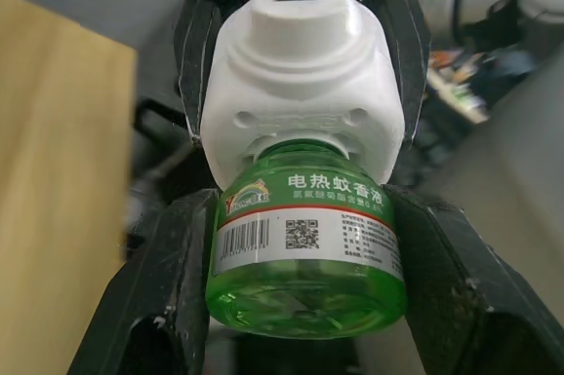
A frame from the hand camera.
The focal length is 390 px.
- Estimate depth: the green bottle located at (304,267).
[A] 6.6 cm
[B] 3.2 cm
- A
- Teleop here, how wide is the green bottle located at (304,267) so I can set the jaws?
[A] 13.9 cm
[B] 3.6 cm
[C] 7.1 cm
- B
